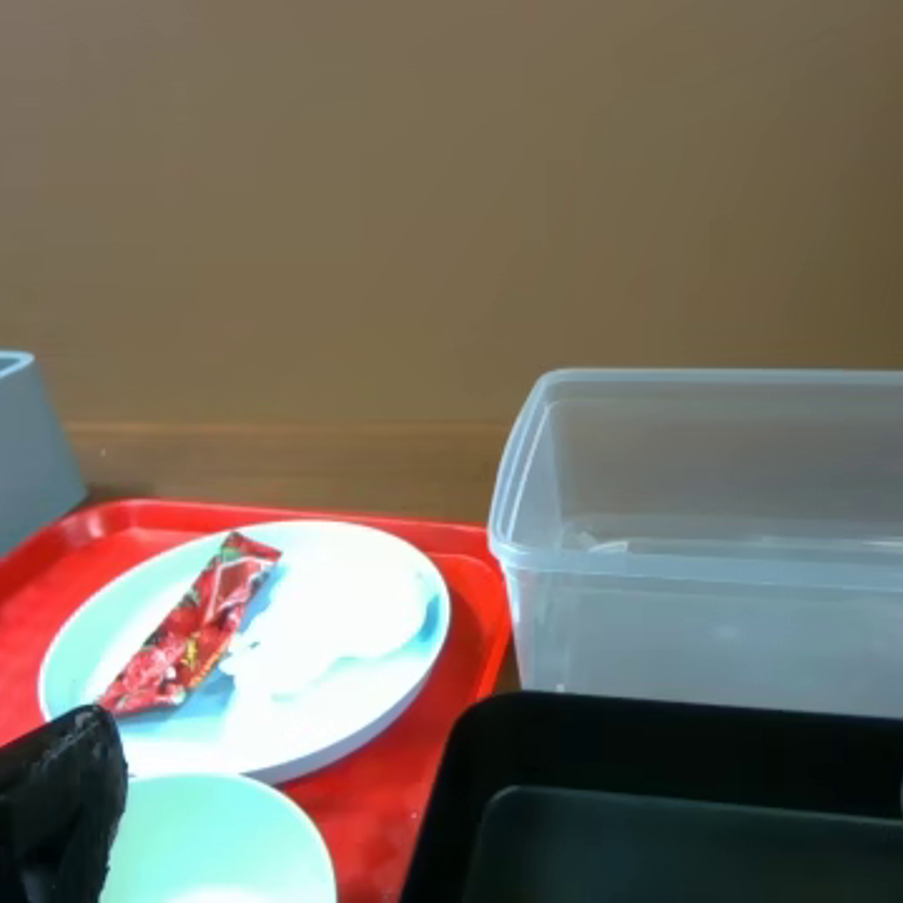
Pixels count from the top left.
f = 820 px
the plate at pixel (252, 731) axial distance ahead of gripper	19.1 cm
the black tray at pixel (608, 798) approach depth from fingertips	15.3 cm
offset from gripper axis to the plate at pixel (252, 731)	Left by 11.2 cm; down by 18.0 cm
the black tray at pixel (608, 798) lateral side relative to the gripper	Right
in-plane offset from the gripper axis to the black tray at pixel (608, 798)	Right by 3.5 cm; down by 17.7 cm
